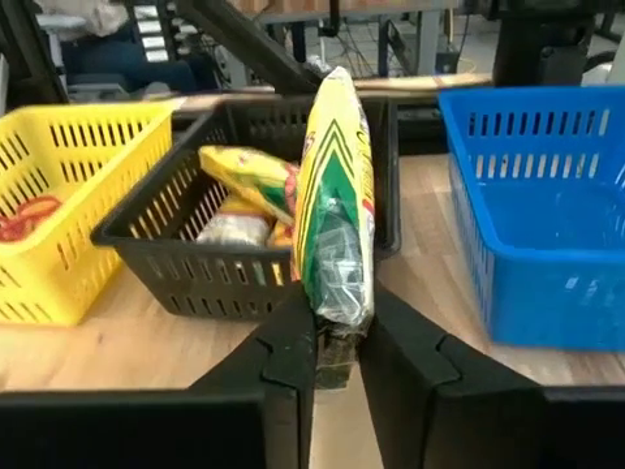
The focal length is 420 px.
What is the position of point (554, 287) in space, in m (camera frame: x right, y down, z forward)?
(0.076, 0.017, 0.135)

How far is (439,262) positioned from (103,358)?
158 mm

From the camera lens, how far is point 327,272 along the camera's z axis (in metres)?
0.091

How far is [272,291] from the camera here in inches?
6.35

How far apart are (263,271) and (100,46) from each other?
167.0 cm

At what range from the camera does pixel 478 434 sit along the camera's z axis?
0.160ft

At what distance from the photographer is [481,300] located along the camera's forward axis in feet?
0.566

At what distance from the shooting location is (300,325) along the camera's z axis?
8.0 centimetres

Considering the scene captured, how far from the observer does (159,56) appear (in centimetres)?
132.2

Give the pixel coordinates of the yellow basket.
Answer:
(20,214)

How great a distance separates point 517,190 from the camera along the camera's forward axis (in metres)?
0.253

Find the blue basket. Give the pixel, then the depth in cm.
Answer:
(580,214), 23.1 cm

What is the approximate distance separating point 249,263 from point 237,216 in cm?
6.7

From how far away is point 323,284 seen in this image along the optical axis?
0.091 metres

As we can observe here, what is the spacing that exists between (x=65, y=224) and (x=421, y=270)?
15.7cm

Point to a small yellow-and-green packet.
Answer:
[337,209]

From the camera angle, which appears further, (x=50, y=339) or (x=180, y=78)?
(x=180, y=78)

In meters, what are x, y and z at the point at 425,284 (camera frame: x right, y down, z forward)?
(0.052, 0.023, 0.198)

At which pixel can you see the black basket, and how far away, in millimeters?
[241, 253], 147 millimeters

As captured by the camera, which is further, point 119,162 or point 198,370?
point 119,162

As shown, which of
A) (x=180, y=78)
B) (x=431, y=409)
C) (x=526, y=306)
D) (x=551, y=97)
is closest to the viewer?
(x=431, y=409)
